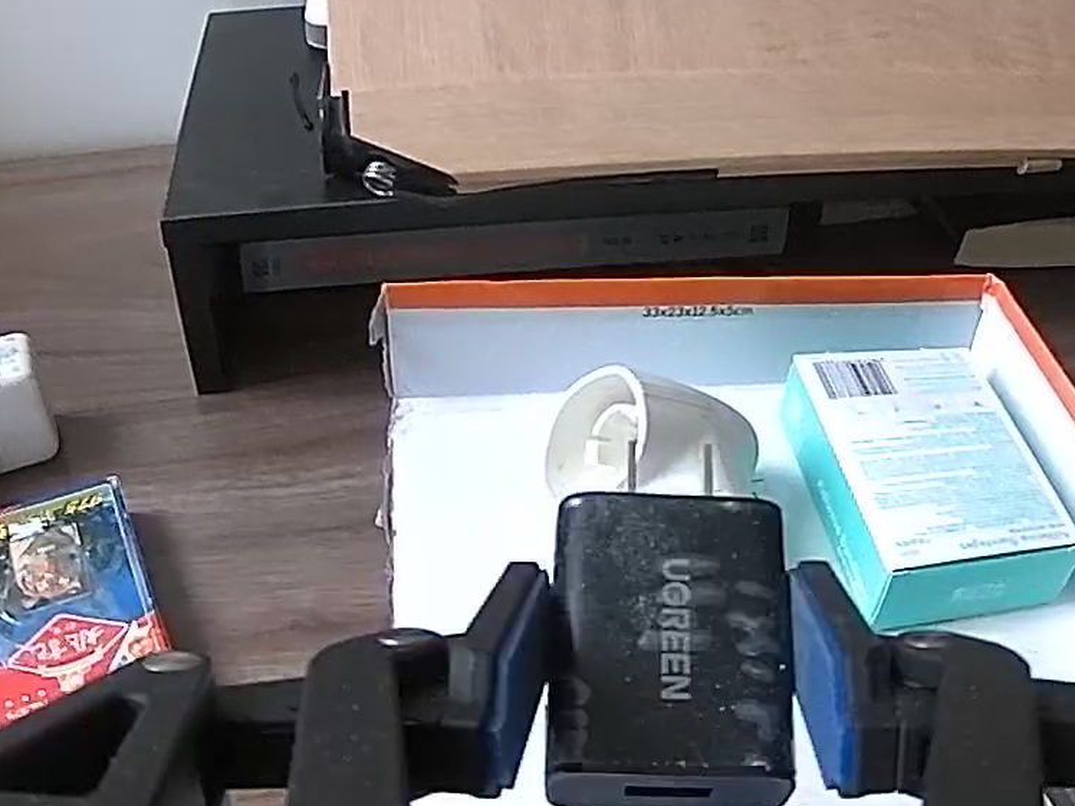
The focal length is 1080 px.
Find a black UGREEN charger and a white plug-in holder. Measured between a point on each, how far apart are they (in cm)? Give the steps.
Black UGREEN charger: at (671, 644), depth ≈ 13.7 cm
White plug-in holder: at (654, 450), depth ≈ 29.6 cm
Gap in the image plane ≈ 1.1 cm
Depth gap = 29.6 - 13.7 = 15.9 cm
Total distance = √(gap in the image plane² + depth gap²) = √(1.1² + 15.9²) = 15.9 cm
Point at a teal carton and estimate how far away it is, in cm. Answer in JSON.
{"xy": [927, 493], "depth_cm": 32.2}
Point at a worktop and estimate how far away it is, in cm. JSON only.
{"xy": [216, 457], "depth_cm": 34.5}
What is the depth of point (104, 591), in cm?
27.2
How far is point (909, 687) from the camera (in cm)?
10.7
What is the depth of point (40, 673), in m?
0.247
